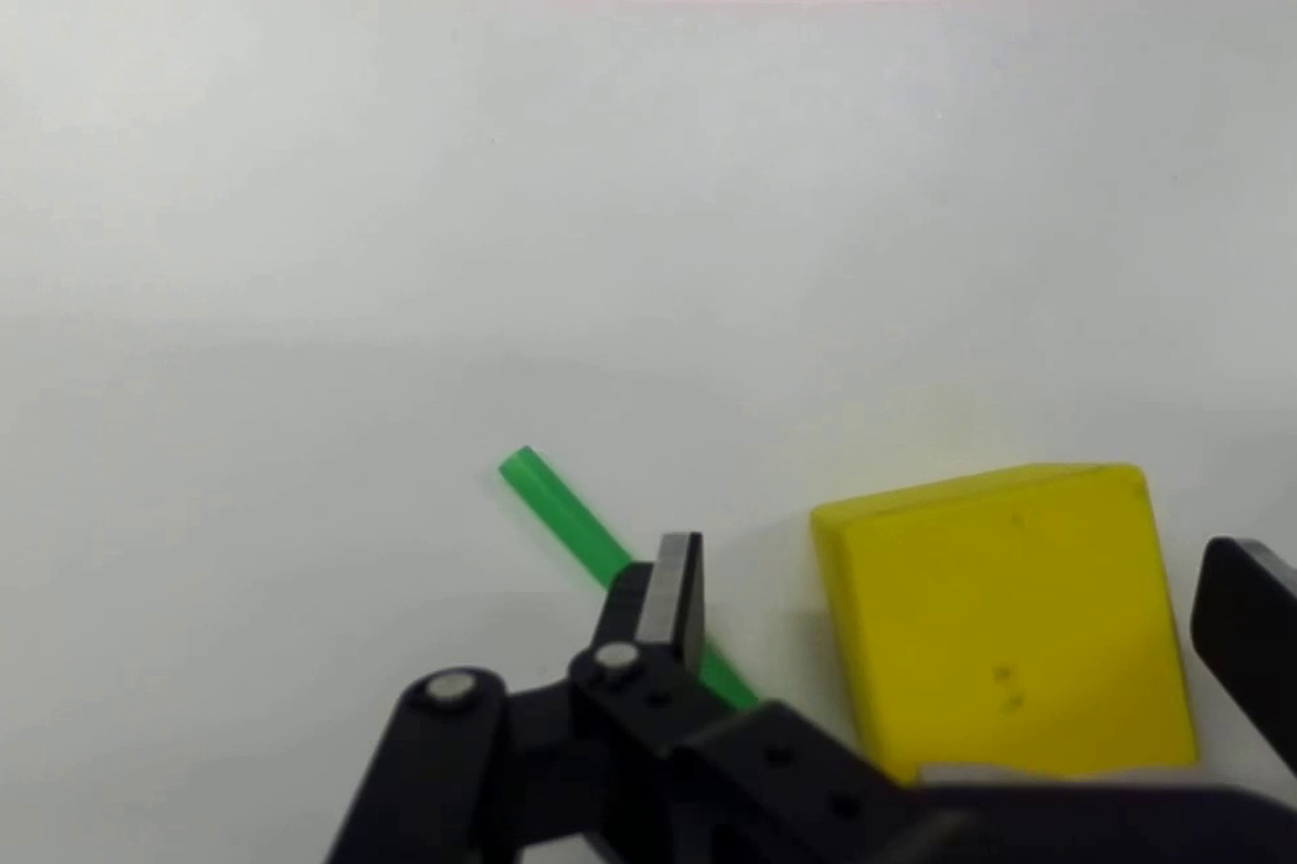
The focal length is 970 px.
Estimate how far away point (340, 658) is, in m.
0.200
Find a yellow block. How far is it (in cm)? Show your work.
Location: (993, 576)
Edges: (844, 662), (1169, 603)
Span in the image = √((1169 − 844)² + (662 − 603)²) = 330 px
Actual span ≈ 5.3 cm
Depth = focal length × actual span ÷ span in the image = 970 × 5.3 ÷ 330 = 15.6 cm
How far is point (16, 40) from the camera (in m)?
0.197
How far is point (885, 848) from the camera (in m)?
0.083
